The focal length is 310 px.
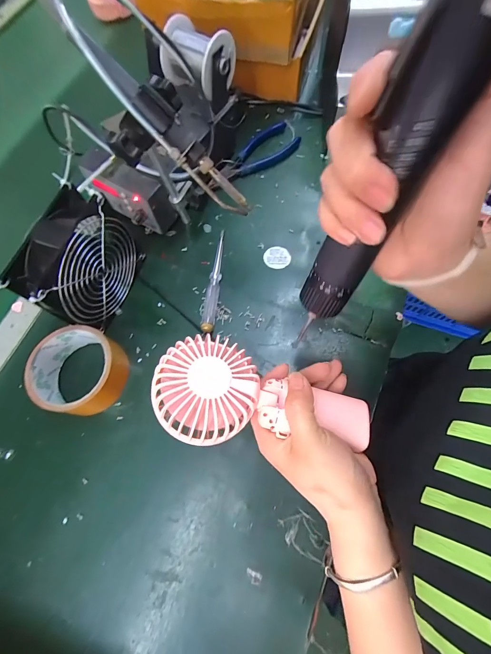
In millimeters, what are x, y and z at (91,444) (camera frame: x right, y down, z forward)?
(-165, 126, 336)

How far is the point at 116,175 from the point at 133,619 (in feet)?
1.467

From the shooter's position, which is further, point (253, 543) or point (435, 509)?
point (253, 543)

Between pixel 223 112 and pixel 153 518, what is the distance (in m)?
0.467

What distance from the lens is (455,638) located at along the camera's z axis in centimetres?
16.6

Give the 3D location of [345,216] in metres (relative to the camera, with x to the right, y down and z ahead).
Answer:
(0.056, -0.062, 0.175)

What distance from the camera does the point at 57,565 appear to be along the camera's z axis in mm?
298

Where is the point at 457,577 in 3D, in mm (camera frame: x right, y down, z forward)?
(116, 137, 171)

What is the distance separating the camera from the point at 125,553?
300mm

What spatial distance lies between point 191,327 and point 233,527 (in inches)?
8.43

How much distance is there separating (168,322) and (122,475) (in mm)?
171

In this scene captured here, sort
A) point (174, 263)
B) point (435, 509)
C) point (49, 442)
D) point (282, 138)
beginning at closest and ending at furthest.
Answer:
point (435, 509)
point (49, 442)
point (174, 263)
point (282, 138)

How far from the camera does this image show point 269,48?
405mm

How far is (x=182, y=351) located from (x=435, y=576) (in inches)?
8.49

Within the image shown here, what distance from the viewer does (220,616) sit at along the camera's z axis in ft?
0.914

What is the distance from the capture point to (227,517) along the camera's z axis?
1.009 feet

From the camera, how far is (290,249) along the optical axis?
15.99 inches

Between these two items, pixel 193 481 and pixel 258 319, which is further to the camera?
pixel 258 319

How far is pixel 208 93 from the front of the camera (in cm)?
36.6

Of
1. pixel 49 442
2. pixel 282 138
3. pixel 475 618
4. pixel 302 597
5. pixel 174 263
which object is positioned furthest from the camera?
pixel 282 138

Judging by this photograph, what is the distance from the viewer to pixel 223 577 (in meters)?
0.288

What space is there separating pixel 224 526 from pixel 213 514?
0.015m

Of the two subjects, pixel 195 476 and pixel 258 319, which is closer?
pixel 195 476
